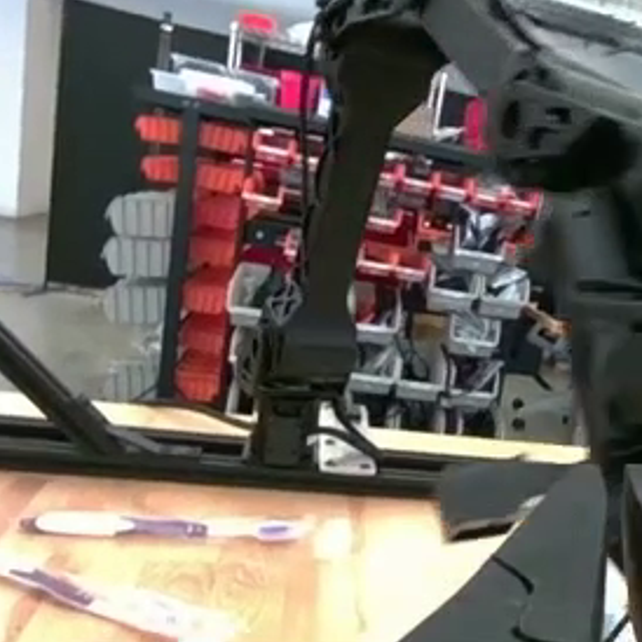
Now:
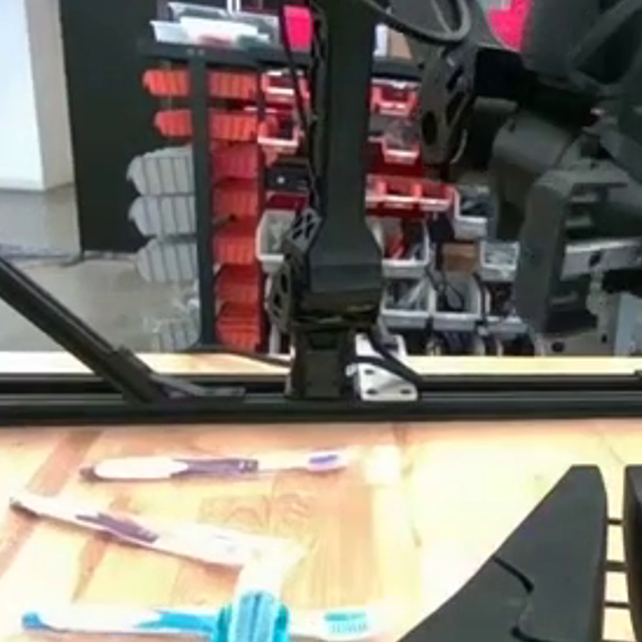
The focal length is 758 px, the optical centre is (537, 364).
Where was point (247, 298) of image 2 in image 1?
[211, 348]
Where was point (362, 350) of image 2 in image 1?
[324, 420]
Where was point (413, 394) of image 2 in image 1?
[372, 469]
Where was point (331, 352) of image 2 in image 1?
[294, 420]
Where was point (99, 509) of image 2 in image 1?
[35, 565]
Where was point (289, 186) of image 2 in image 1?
[267, 241]
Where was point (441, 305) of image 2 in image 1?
[406, 373]
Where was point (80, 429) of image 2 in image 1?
[25, 477]
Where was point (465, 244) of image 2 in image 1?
[436, 315]
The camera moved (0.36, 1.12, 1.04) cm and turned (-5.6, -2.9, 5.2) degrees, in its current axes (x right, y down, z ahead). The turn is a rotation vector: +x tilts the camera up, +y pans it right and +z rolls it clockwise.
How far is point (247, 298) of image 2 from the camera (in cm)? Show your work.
Match in image 1: (211, 348)
Lens distortion: small
With the camera's turn undone = (211, 348) rotated by (5.6, 2.9, -5.2) degrees = (251, 302)
Shift in x = 251 - 247 = 4 px, too small to triangulate
Depth ~ 259.0 cm
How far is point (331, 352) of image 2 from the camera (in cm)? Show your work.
Match in image 1: (294, 420)
Lens distortion: small
With the camera's turn undone = (294, 420) rotated by (5.6, 2.9, -5.2) degrees = (339, 365)
Shift in y = 365 - 352 = 13 px
Pixels from centre = 365 - 364 = 1 px
Depth = (focal length * move down - pixels from centre * move ahead) / shift = (758 * 1.12 - 1 * 1.04) / 13 = (848.96 - 1.04) / 13 = 847.92 / 13 = 65.2 cm
